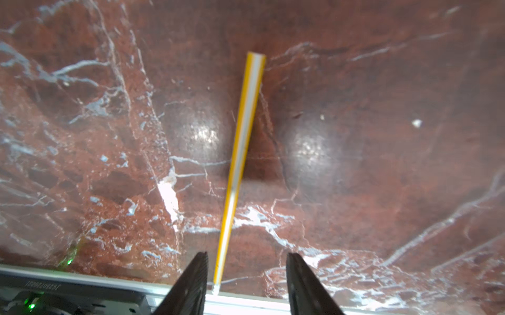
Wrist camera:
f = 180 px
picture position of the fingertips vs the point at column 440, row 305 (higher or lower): Higher.
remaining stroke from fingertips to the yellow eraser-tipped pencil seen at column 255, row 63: 2.1 centimeters.
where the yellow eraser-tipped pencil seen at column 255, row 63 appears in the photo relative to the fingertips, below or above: Above.
